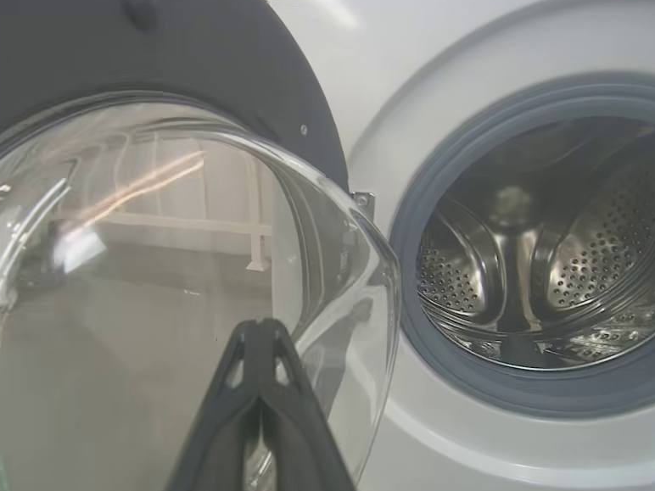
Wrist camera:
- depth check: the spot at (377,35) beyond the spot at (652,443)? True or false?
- false
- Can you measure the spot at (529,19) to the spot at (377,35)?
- They're about 11.5 cm apart.
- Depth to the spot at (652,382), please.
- Roughly 43.3 cm from the viewpoint.
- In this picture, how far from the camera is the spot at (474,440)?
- About 49.8 cm.
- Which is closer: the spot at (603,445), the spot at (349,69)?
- The spot at (349,69) sits closer.
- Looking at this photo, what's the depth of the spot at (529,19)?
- 34.6 cm or so.
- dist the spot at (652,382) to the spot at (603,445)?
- Looks like 8.9 cm.
